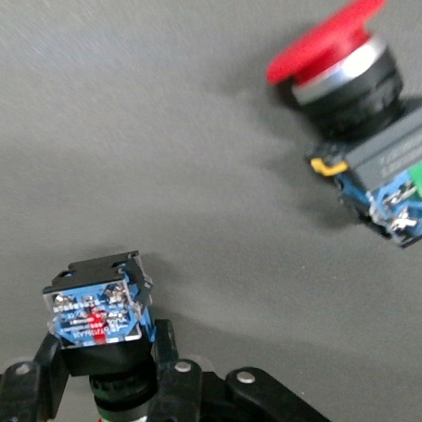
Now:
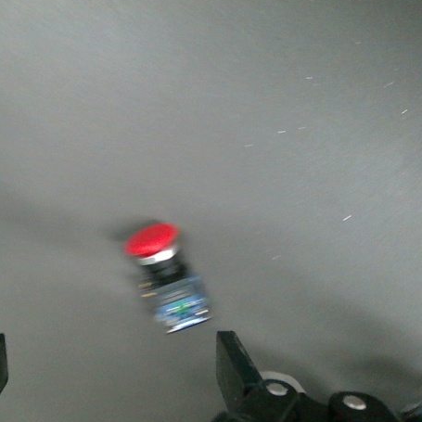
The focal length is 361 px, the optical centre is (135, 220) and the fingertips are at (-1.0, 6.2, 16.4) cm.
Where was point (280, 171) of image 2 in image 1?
out of view
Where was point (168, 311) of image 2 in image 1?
[393, 193]
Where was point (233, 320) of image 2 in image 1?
out of view
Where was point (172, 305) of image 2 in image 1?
[401, 179]
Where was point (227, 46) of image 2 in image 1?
out of view
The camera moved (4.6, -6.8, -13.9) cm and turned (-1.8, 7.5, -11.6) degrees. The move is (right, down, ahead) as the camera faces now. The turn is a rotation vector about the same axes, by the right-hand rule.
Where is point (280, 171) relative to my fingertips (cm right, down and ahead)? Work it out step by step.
In image 1: out of view, so can't triangulate
Depth ~ 26.7 cm
Right of the camera = (x - centre x) * depth / focal length = (280 - 135) * 26.7 / 361 = 10.7 cm
Down from the camera = (y - centre y) * depth / focal length = (171 - 220) * 26.7 / 361 = -3.6 cm
From the fingertips = (right, down, depth) - fingertips = (10.7, -3.6, 26.7) - (-1.0, 6.2, 16.4) = (11.7, -9.8, 10.3) cm
If I closed now, would that point be between the fingertips? no
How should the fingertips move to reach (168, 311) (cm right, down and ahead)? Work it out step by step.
In image 1: (393, 193)
Lens distortion: small
With the camera's turn undone = (393, 193) rotated by (1.8, -7.5, 11.6) degrees = (329, 228)
Shift in x = 329 - 168 = 161 px
Pixels from centre = 329 - 135 = 194 px
Depth = (focal length * move right - pixels from centre * move ahead) / shift = (361 * 4.6 - 194 * (-13.9)) / 161 = (1660.6 - (-2696.6)) / 161 = 4357.2 / 161 = 27.1 cm
Right of the camera = (x - centre x) * depth / focal length = (168 - 135) * 27.1 / 361 = 2.5 cm
Down from the camera = (y - centre y) * depth / focal length = (311 - 220) * 27.1 / 361 = 6.8 cm
From the fingertips = (right, down, depth) - fingertips = (2.5, 6.8, 27.1) - (-1.0, 6.2, 16.4) = (3.5, 0.6, 10.7) cm
If I closed now, would that point be between the fingertips? no
